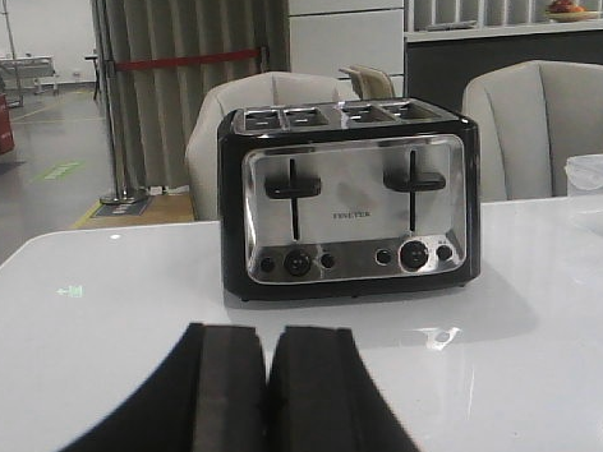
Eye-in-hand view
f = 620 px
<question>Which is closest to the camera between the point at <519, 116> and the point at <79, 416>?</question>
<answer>point at <79, 416></answer>
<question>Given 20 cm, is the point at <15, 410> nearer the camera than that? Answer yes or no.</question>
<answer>no</answer>
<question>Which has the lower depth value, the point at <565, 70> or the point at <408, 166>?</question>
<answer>point at <408, 166></answer>
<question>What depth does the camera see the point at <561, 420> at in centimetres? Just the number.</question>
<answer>44.0</answer>
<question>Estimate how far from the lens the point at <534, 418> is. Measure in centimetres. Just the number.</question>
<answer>44.2</answer>
